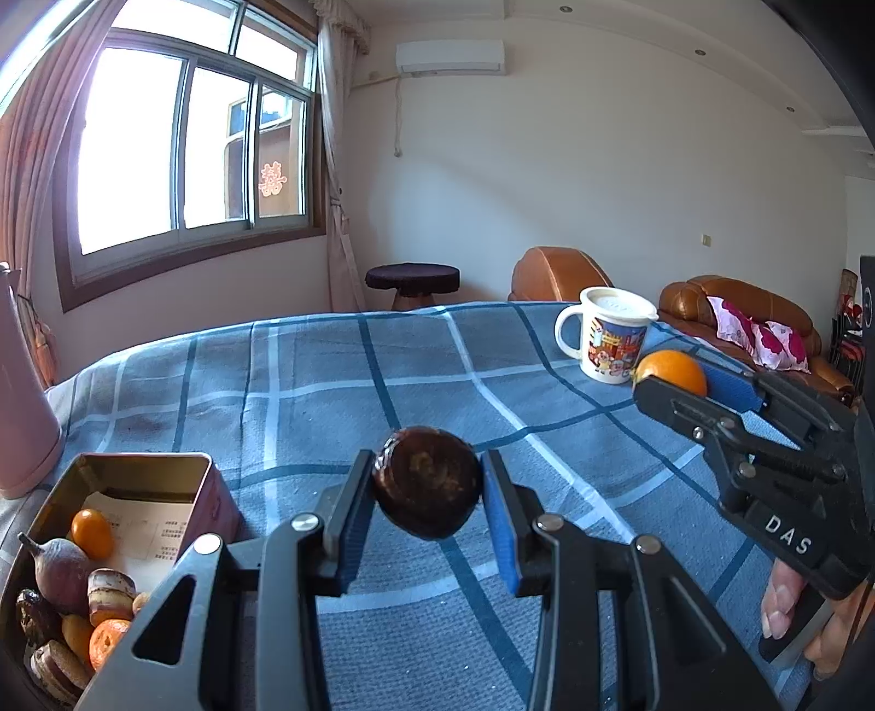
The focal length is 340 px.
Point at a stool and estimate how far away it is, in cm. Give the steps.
Pixel: (413, 279)
Edges: (380, 289), (459, 280)
Size in pixels = √((459 − 380)² + (289 − 280)²) = 80 px
Actual size ≈ 49.0 cm
Depth = focal length × actual size ÷ size in pixels = 340 × 49.0 ÷ 80 = 208.2 cm
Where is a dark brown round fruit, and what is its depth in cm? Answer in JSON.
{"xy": [427, 482], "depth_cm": 10.3}
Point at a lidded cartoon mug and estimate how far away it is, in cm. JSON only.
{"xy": [605, 337], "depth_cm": 33.9}
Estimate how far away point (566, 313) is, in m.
0.380
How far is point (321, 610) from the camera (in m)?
0.133
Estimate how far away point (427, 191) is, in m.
2.167
